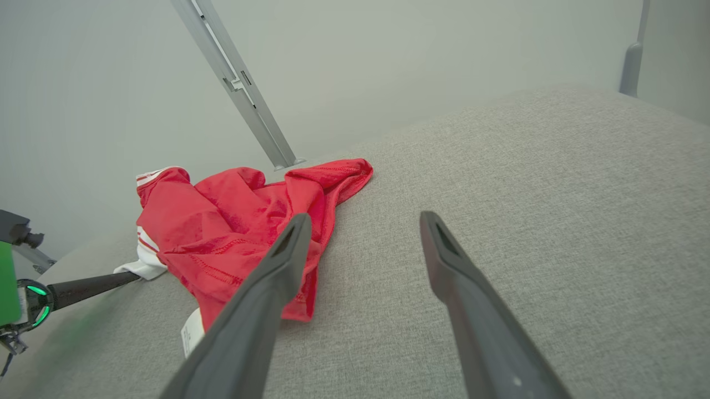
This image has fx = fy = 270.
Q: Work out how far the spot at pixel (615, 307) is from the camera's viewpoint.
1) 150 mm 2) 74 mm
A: 1) 150 mm
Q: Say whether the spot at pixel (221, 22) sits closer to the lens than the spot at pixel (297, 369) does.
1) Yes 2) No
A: 2) No
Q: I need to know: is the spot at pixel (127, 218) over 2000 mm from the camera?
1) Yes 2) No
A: 2) No
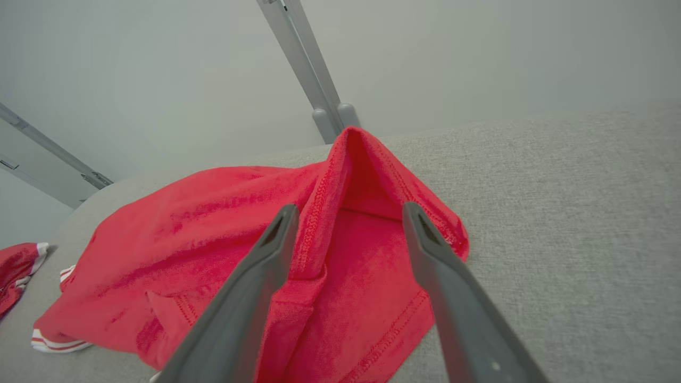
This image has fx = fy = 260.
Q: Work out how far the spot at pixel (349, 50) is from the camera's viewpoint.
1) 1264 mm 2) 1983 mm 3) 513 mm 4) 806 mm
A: 3) 513 mm
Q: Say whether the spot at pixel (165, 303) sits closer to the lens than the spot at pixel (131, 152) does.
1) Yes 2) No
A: 1) Yes
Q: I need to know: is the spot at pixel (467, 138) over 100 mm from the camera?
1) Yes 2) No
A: 1) Yes
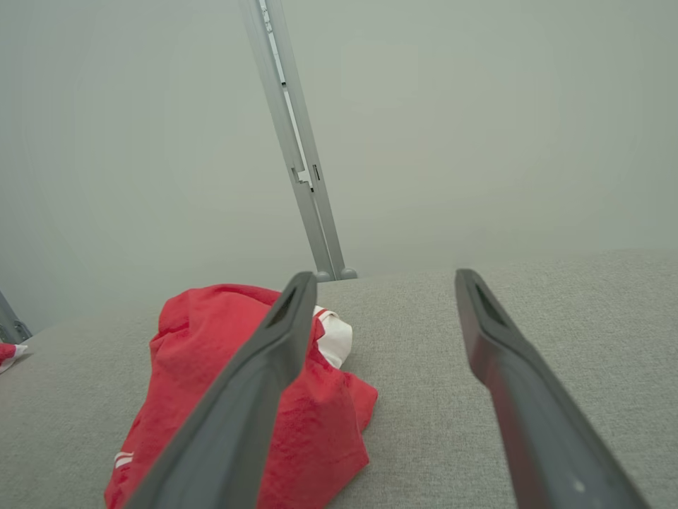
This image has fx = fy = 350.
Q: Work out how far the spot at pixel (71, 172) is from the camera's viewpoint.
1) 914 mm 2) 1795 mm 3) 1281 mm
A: 1) 914 mm
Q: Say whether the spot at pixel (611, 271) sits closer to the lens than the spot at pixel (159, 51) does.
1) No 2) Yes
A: 2) Yes
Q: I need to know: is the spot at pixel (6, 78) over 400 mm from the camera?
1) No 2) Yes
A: 2) Yes
